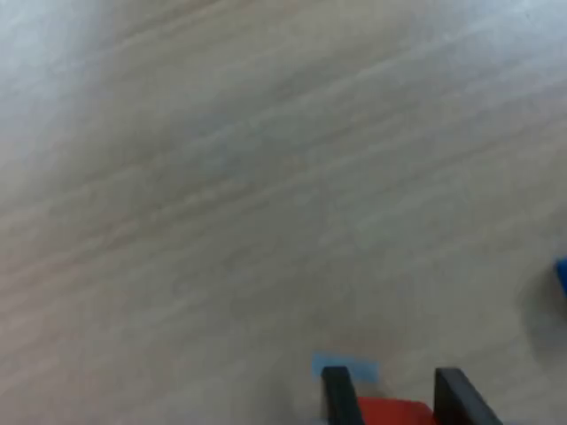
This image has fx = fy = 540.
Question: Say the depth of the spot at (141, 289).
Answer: 18.0cm

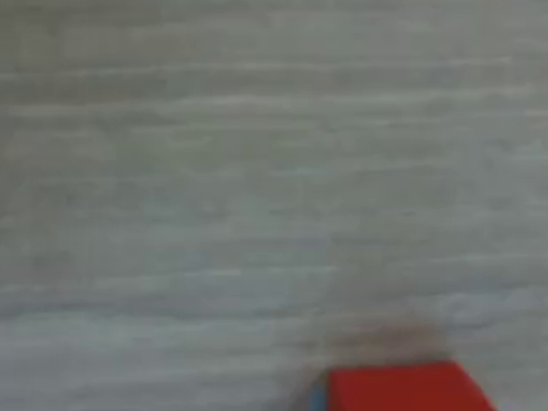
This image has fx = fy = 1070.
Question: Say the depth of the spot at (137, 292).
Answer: 18.9cm

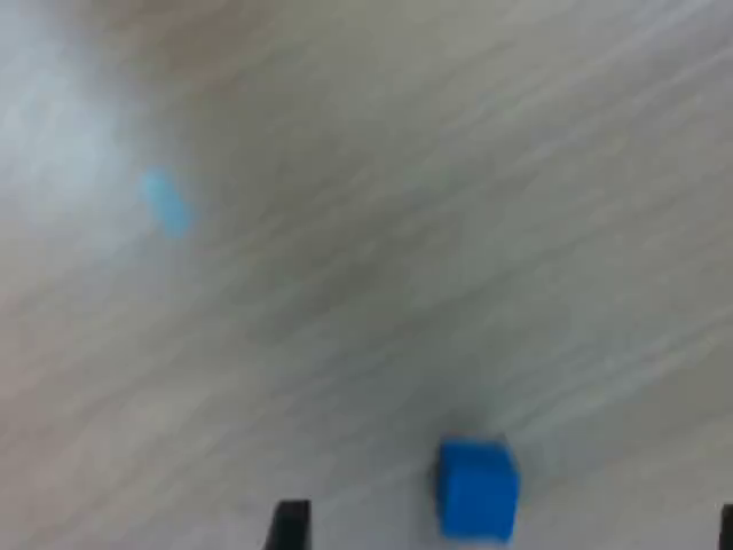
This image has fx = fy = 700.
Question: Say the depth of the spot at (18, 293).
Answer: 26.2cm

